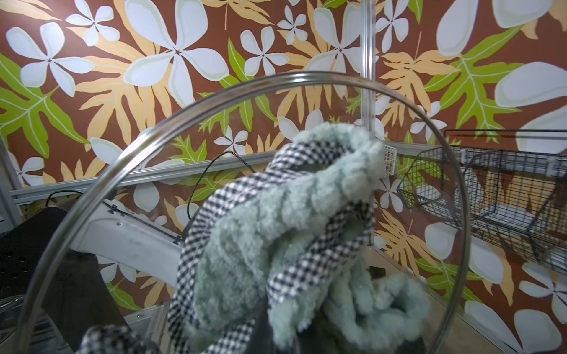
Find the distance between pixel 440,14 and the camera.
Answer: Depth: 472 mm.
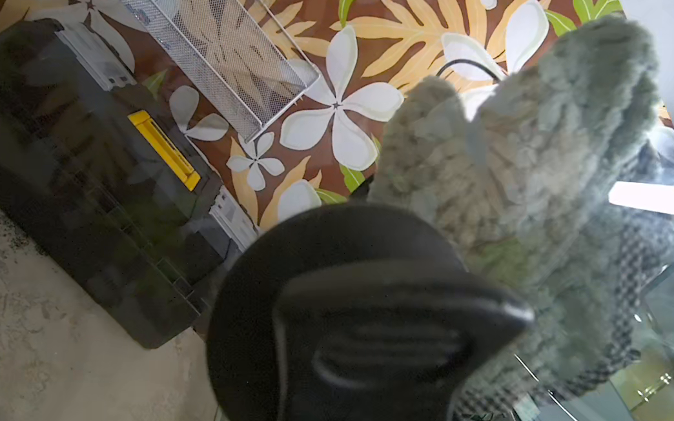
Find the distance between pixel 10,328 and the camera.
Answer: Depth: 488 mm.
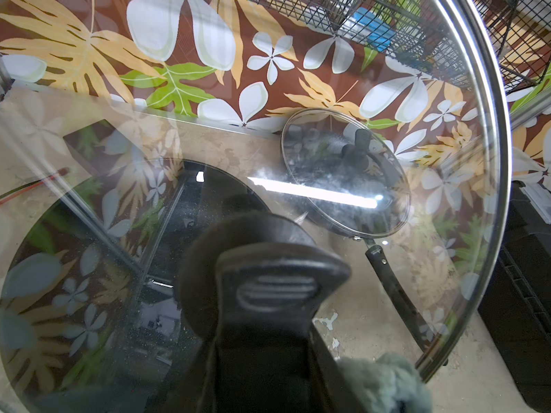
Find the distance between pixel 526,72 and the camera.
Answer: Depth: 569 mm.
